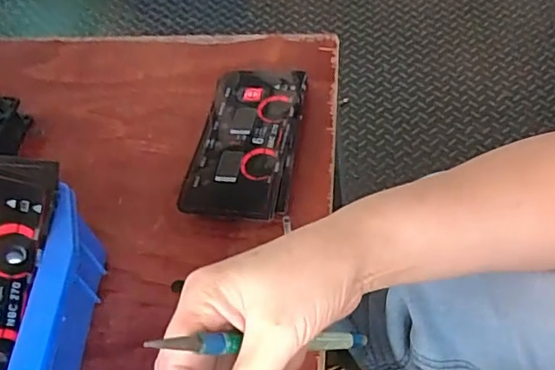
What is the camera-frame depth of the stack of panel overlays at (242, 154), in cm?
44.0
